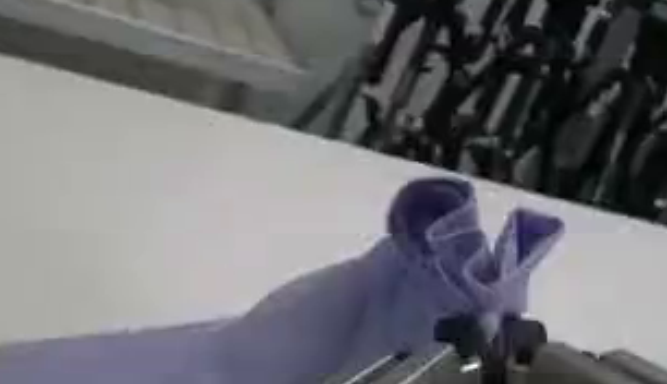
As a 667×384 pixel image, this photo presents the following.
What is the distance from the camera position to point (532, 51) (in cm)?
137.6

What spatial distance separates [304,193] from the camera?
57.6 cm

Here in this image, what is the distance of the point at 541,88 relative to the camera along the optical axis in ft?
4.830

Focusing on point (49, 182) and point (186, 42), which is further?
point (186, 42)

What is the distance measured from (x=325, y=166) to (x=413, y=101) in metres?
0.643

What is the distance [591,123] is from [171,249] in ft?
4.821

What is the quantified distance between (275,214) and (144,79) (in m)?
0.891

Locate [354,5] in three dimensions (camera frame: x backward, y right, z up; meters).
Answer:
(-1.421, 0.044, 0.369)

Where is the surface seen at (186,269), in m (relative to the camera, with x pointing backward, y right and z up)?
(-0.426, -0.081, -0.043)

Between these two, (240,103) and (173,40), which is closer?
(173,40)

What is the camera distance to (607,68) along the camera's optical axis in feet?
5.168

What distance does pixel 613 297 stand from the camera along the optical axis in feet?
2.074

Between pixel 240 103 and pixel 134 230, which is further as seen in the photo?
pixel 240 103

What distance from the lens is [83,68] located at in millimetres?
1295

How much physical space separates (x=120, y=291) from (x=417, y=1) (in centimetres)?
99.1

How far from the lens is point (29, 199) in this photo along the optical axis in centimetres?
43.0

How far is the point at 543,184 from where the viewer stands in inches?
62.36

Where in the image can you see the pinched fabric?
(465, 236)
